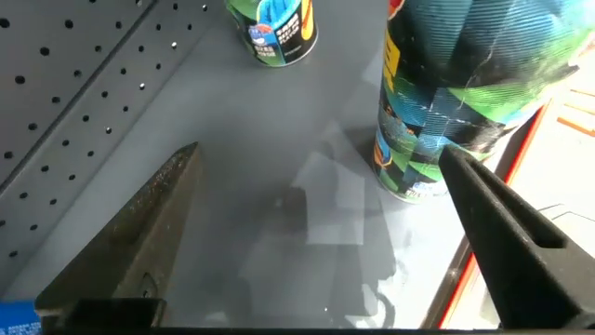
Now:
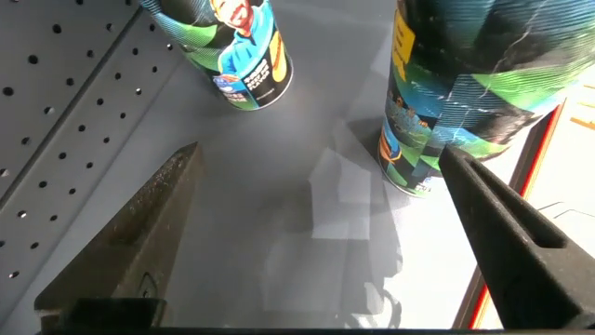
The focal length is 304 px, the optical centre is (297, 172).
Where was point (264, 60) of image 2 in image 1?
[296, 15]
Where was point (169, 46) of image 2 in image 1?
[204, 7]
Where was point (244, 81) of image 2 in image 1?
[277, 33]
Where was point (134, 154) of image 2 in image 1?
[166, 102]
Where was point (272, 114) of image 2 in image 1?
[297, 70]
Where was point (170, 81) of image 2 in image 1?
[202, 40]
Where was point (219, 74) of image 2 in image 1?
[256, 24]
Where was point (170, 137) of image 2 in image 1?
[201, 88]
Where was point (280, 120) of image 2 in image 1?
[304, 75]
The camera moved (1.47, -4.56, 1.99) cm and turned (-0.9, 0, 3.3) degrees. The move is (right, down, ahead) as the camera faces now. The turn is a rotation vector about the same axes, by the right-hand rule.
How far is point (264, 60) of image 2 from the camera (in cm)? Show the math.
Match in image 1: (296, 15)
Lens distortion: small
Corrected for the turn = (296, 15) rotated by (0.9, 0, -3.3) degrees = (287, 9)
Parallax in y = 9 - 60 = -51 px
Pixels from centre = 9 - 172 = -163 px
Depth = (focal length * move down - pixels from centre * move ahead) / parallax = (304 * (-4.56) - (-163) * 1.99) / (-51) = (-1386.24 - (-324.37)) / (-51) = -1061.87 / (-51) = 20.8 cm
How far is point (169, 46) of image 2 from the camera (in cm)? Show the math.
Match in image 1: (204, 7)
Lens distortion: small
Corrected for the turn = (204, 7) rotated by (0.9, 0, -3.3) degrees = (194, 6)
Parallax in y = 6 - 46 = -40 px
Pixels from centre = 6 - 172 = -166 px
Depth = (focal length * move down - pixels from centre * move ahead) / parallax = (304 * (-4.56) - (-166) * 1.99) / (-40) = (-1386.24 - (-330.34)) / (-40) = -1055.9 / (-40) = 26.4 cm
